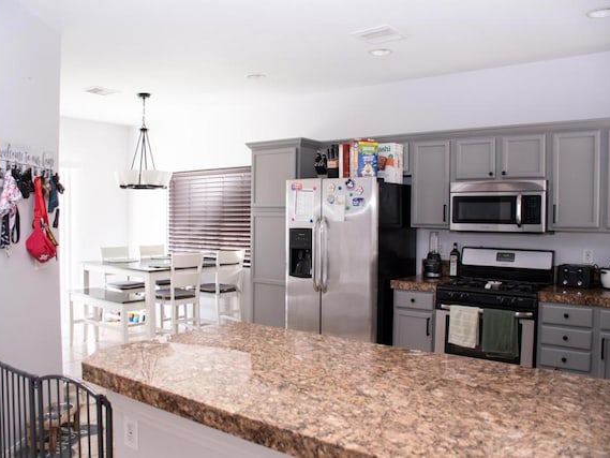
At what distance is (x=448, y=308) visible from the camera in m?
3.84

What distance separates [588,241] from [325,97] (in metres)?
2.76

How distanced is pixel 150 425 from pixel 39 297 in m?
2.03

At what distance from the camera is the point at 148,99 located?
5548 millimetres

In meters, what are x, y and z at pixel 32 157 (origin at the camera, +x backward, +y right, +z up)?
(-3.12, -1.67, 0.44)

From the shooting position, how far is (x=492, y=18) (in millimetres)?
3205

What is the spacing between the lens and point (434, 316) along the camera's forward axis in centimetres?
393

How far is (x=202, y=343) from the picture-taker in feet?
6.25

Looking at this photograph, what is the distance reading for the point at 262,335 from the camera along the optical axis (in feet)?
6.74

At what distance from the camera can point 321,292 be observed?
4206mm

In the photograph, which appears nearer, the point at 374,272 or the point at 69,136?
the point at 374,272

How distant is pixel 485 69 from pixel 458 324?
2.14 metres

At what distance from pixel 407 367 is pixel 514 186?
2.59 metres

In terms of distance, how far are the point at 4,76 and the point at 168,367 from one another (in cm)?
219

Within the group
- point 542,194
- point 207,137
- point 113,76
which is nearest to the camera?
point 542,194

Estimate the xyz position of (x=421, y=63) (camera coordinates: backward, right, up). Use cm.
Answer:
(-418, 95, 134)

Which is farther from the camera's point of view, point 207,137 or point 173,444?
point 207,137

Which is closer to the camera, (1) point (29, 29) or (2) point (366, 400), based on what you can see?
(2) point (366, 400)

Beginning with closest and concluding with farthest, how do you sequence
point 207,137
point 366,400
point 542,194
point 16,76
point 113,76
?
point 366,400 → point 16,76 → point 542,194 → point 113,76 → point 207,137

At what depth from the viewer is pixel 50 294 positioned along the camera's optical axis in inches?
131

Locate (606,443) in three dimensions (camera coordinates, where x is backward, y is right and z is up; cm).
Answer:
(-111, 65, -46)

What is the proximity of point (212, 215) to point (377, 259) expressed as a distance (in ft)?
9.46

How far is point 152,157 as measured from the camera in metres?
6.99
